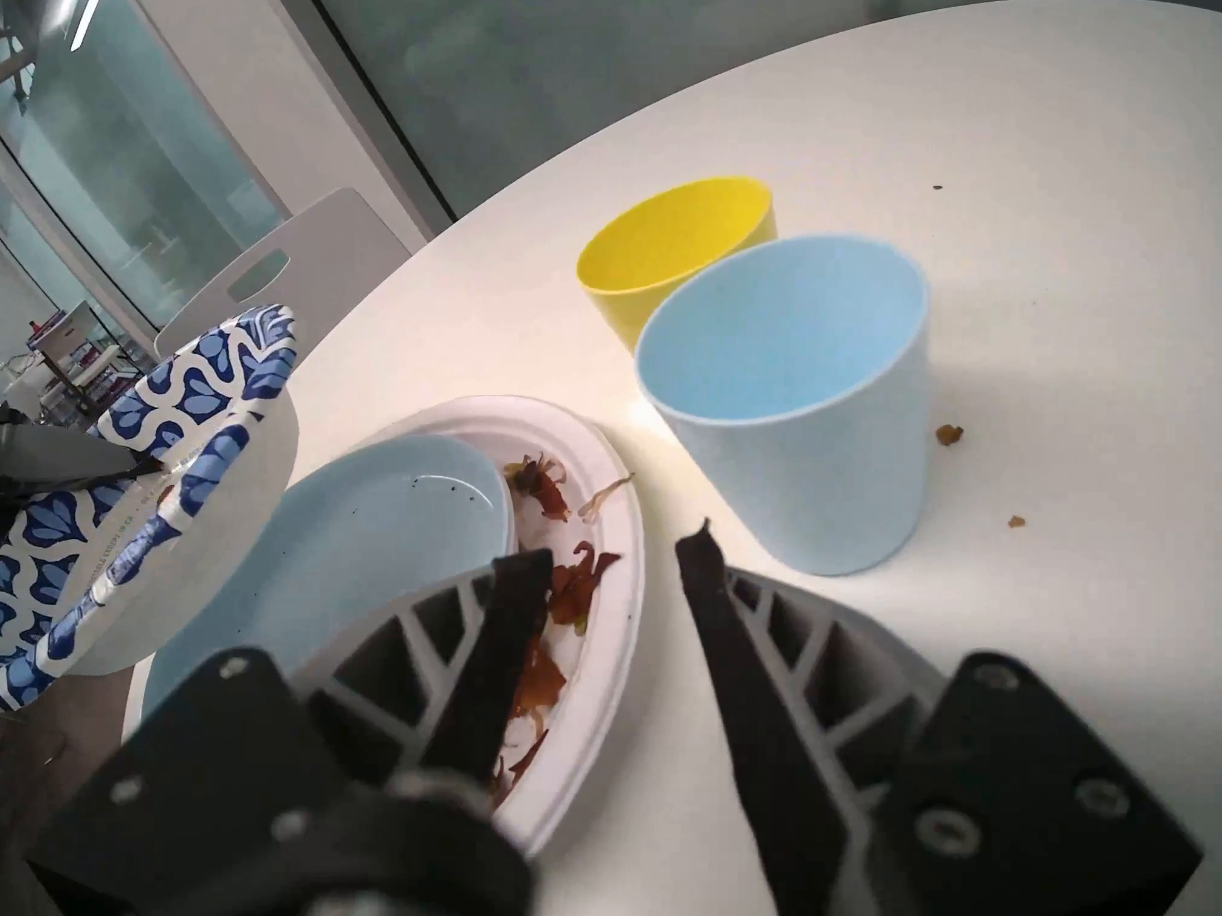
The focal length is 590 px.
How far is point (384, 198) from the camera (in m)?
1.210
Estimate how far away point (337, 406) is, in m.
0.448
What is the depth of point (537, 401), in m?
0.286
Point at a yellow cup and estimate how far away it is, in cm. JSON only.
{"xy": [699, 223], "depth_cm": 24.0}
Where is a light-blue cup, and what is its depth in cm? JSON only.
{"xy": [786, 361], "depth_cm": 19.6}
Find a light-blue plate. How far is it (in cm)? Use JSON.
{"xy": [407, 512], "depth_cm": 27.1}
